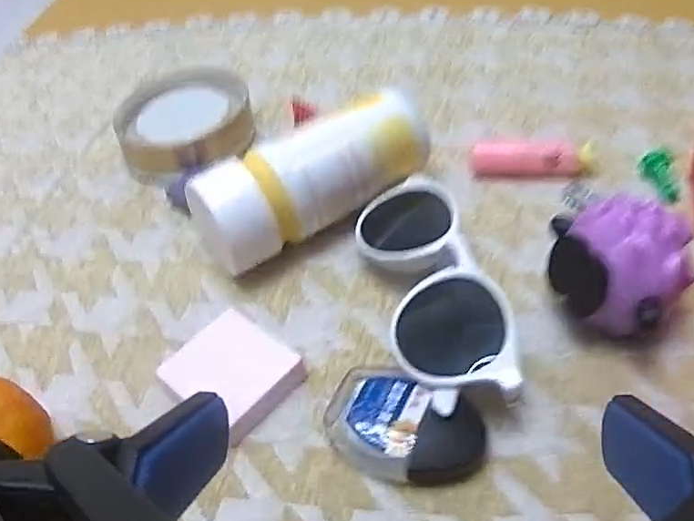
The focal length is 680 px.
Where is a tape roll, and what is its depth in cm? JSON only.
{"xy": [184, 129], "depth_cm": 33.5}
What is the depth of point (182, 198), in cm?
31.1
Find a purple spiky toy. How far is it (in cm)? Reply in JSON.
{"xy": [619, 272], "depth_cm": 23.3}
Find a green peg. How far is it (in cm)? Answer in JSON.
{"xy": [656, 169], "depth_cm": 32.1}
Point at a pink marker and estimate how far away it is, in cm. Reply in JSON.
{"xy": [524, 158], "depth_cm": 32.2}
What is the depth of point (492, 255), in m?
0.29
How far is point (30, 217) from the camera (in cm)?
32.1
